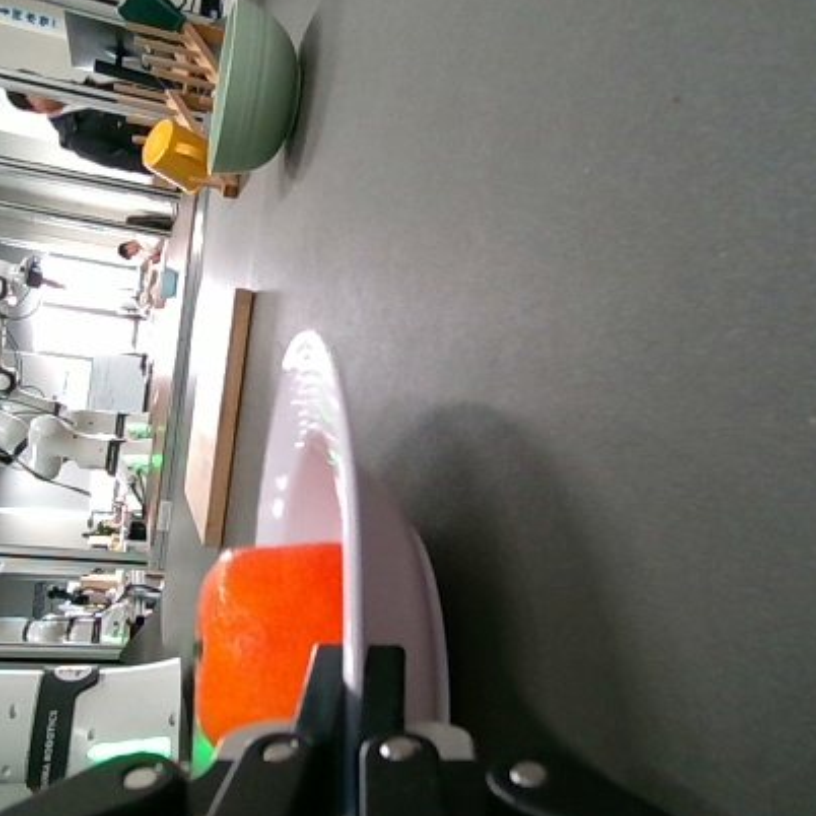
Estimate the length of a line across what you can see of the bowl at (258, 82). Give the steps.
Physical size: about 11.2 cm
Edges: (245, 171), (268, 15)
Size in the image = sqrt((268 - 245)^2 + (171 - 15)^2) = 158 px
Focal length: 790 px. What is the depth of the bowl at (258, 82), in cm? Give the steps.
Distance from the camera = focal length * physical size / size in the image = 790 * 11.2 / 158 = 56.0 cm
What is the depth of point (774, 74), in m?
0.129
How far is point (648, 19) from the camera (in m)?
0.166
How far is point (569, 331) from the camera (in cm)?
18.2
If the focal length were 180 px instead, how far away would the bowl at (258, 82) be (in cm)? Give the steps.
Distance from the camera = focal length * physical size / size in the image = 180 * 11.2 / 158 = 12.8 cm
